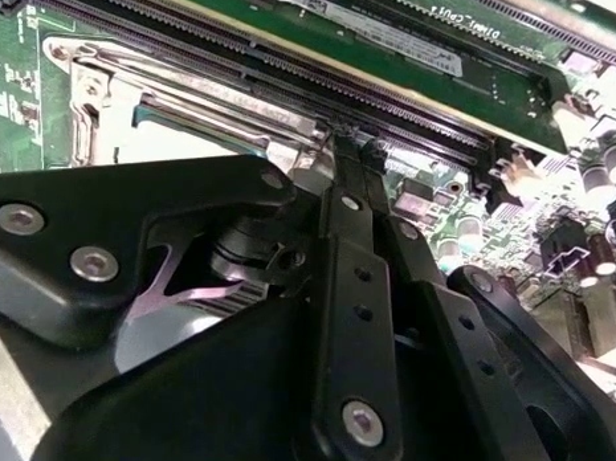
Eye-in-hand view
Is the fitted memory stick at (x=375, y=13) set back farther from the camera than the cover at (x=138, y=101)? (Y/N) N
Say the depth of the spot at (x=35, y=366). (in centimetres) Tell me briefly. Measured from the camera, the spot at (x=35, y=366) is 6.8 centimetres away.
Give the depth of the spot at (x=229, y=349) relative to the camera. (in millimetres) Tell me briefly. The camera is separated from the spot at (x=229, y=349) by 74 millimetres.
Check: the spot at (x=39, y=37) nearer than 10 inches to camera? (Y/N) Y
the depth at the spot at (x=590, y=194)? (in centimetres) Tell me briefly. The distance from the camera to the spot at (x=590, y=194) is 14.7 centimetres.
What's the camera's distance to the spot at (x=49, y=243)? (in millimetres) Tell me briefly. From where the picture was taken, the spot at (x=49, y=243) is about 71 millimetres away.
